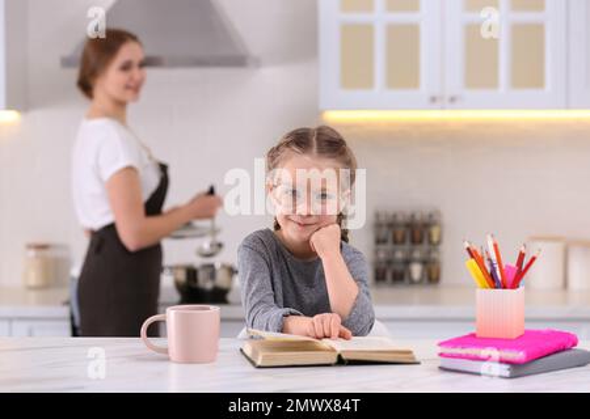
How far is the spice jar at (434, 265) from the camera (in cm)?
355.3
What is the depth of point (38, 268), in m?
3.57
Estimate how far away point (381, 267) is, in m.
3.57
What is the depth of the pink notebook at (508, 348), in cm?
139.9
